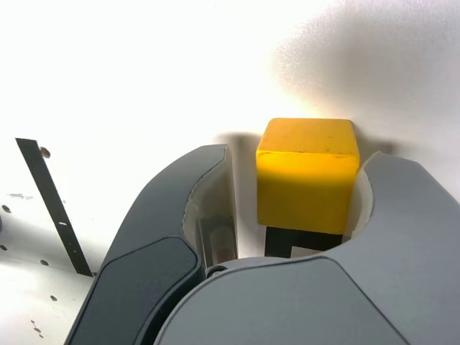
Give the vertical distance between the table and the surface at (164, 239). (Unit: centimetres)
9.5 cm
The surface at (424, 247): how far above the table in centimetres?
8.9 cm
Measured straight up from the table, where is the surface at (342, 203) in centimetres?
4.4 cm
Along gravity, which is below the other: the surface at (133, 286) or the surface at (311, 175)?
the surface at (311, 175)
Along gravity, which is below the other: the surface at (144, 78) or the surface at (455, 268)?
the surface at (144, 78)
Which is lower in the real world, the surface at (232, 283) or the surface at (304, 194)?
the surface at (304, 194)
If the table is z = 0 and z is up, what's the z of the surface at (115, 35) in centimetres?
0.0 cm
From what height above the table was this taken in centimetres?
14.3 cm
